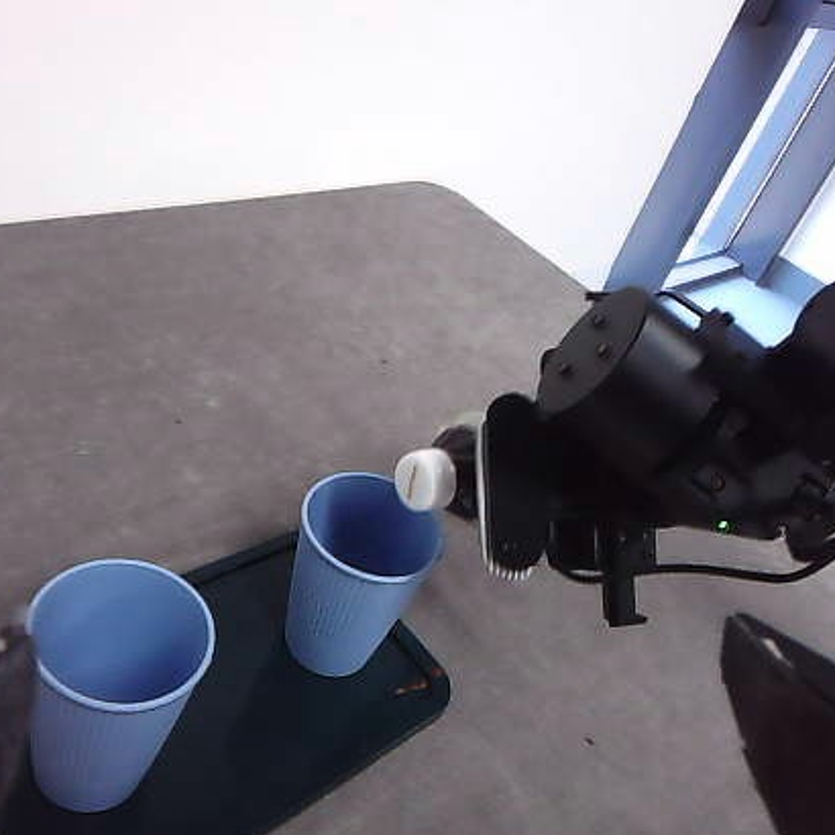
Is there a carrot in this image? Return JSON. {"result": false}
